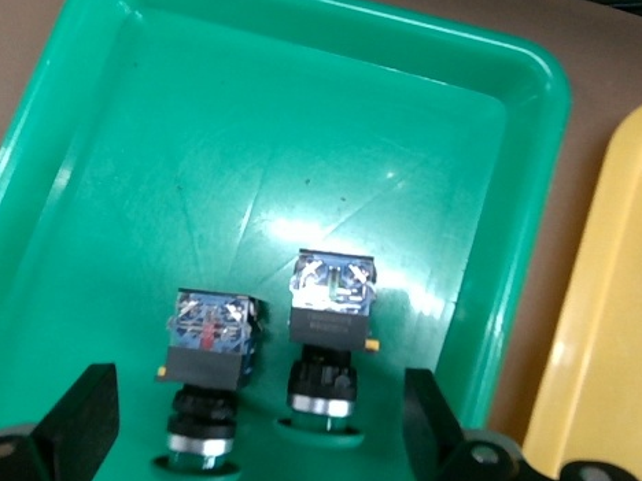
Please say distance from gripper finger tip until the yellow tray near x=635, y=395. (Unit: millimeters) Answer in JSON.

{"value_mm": 170}

